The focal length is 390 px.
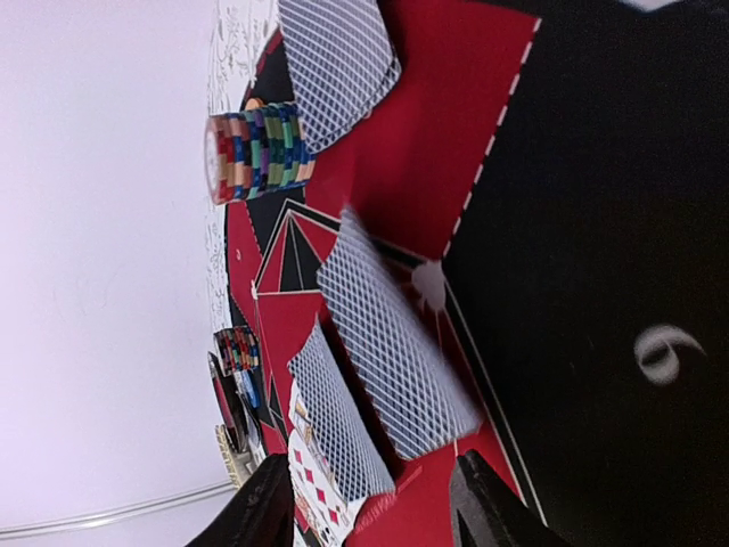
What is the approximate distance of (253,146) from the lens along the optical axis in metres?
0.143

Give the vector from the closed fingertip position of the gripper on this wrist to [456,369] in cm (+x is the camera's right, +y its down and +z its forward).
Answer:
(2.4, -2.4, 1.2)

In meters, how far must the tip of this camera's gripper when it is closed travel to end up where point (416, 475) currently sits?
0.051

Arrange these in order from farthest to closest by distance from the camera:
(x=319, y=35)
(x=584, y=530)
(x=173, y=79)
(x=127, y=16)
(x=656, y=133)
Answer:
(x=173, y=79) > (x=127, y=16) > (x=319, y=35) > (x=584, y=530) > (x=656, y=133)

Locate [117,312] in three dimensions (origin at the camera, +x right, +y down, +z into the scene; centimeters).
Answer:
(-35.6, 6.0, 47.8)

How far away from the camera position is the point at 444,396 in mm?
105

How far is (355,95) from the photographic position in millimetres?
116

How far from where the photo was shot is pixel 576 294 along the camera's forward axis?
7.0cm

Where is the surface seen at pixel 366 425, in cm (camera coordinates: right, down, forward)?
(0.0, 6.5, 15.5)

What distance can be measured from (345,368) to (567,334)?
0.107 metres

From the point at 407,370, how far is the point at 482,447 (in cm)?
3.3

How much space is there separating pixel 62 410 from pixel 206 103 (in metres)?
0.589

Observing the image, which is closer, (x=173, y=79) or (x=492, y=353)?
(x=492, y=353)

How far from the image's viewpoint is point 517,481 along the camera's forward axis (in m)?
0.090

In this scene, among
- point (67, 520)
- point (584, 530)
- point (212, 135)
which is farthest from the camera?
point (67, 520)

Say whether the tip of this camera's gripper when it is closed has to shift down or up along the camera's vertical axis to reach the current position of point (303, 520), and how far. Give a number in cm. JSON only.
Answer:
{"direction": "down", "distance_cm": 18.5}

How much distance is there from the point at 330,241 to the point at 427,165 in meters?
0.067

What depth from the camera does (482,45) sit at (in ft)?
0.251

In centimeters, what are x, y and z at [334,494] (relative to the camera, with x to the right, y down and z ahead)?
(-1.9, 13.5, 20.8)

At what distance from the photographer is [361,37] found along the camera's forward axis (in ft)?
0.337

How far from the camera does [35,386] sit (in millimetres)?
460

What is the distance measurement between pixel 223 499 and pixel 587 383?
3.834 feet

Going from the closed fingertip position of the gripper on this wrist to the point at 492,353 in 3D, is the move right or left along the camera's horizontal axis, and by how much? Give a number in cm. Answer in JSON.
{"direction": "right", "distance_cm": 3.0}

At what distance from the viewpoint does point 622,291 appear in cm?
6.1

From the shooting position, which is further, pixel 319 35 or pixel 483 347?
pixel 319 35

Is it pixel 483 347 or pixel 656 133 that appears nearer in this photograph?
pixel 656 133

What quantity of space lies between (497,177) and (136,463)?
0.969 meters
